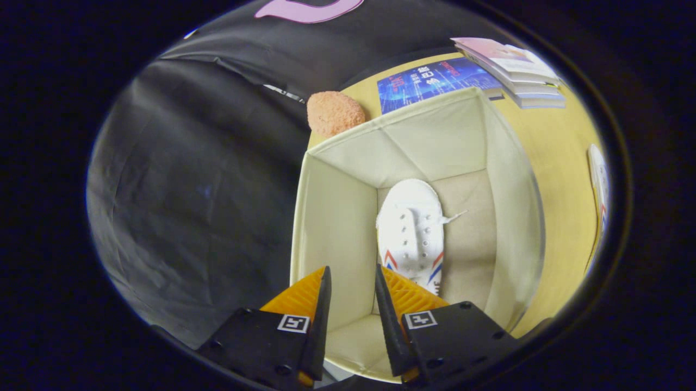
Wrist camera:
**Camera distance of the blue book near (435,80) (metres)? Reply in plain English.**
The scene depth at the blue book near (435,80) is 0.249 m.

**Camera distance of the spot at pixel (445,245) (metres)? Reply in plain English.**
The scene depth at the spot at pixel (445,245) is 0.212 m.

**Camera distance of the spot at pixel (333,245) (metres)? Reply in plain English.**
The scene depth at the spot at pixel (333,245) is 0.198 m.

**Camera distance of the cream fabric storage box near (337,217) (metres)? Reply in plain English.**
The scene depth at the cream fabric storage box near (337,217) is 0.211 m.

